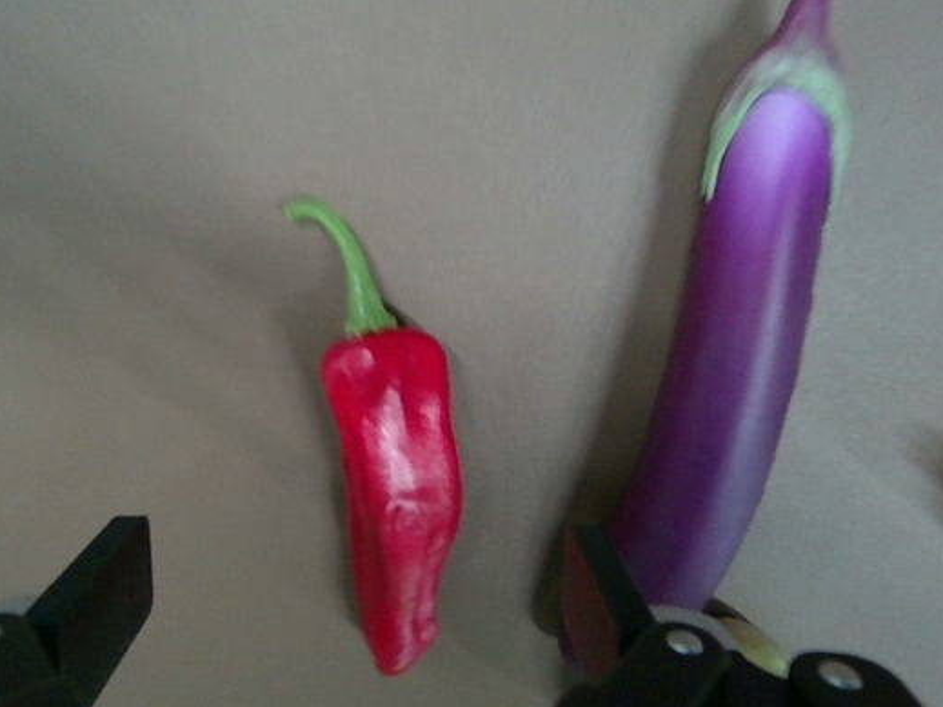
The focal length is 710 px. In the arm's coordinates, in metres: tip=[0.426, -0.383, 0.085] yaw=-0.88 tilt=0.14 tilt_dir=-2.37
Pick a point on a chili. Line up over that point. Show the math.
Chili: pixel (397, 491)
Where the gripper would land: (368, 450)
Gap right in the picture ≈ 0.009 m
Gap up in the picture ≈ -0.014 m
Picture right, in the arm's axes = (cos(yaw), sin(yaw)) = (cos(-0.88), sin(-0.88)) = (0.637, -0.771)
Picture up, in the arm's axes = (-sin(yaw), cos(yaw)) = (0.771, 0.637)
Move = gap right × picture right + gap up × picture up = 0.009 × (0.637, -0.771) + (-0.014) × (0.771, 0.637) = (-0.005, -0.016) m
Goal = tip + move = (0.426, -0.383) + (-0.005, -0.016) = (0.421, -0.399) m
Length of the move = √((-0.005)² + (-0.016)²) = 0.017 m
Lined up to begin with (within 0.02 m)? 0.017 < 0.02, so yes
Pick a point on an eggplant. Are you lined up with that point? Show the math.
Eggplant: pixel (734, 380)
Where the gripper would land: (368, 450)
Gap right in the picture ≈ 0.117 m
Gap up in the picture ≈ 0.019 m
Picture right, in the arm's axes = (cos(yaw), sin(yaw)) = (cos(-0.88), sin(-0.88)) = (0.637, -0.771)
Picture up, in the arm's axes = (-sin(yaw), cos(yaw)) = (0.771, 0.637)
Move = gap right × picture right + gap up × picture up = 0.117 × (0.637, -0.771) + 0.019 × (0.771, 0.637) = (0.089, -0.078) m
Goal = tip + move = (0.426, -0.383) + (0.089, -0.078) = (0.515, -0.461) m
Length of the move = √(0.089² + (-0.078)²) = 0.118 m
Lined up (within 0.02 m)? 0.118 ≥ 0.02, so no
